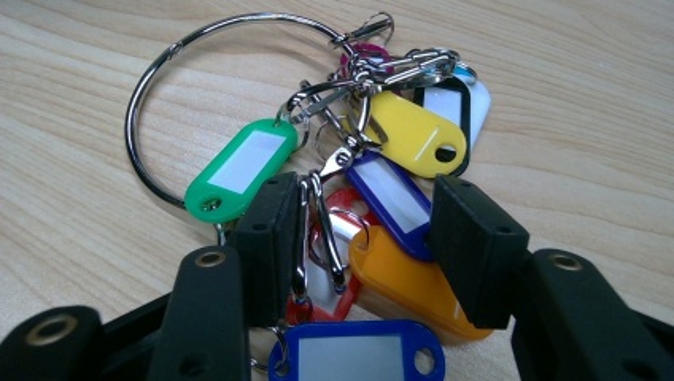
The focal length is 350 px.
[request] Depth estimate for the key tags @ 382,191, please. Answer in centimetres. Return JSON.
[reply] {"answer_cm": 11.0}
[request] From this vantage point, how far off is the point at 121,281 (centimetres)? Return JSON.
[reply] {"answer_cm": 10.1}
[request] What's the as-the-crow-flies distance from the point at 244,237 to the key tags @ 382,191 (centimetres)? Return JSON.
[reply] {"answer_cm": 5.4}
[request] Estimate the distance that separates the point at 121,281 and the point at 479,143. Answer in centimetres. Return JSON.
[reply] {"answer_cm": 13.3}
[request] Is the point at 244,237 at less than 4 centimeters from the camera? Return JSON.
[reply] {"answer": false}
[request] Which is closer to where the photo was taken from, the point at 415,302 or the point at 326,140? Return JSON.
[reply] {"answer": "point at 415,302"}
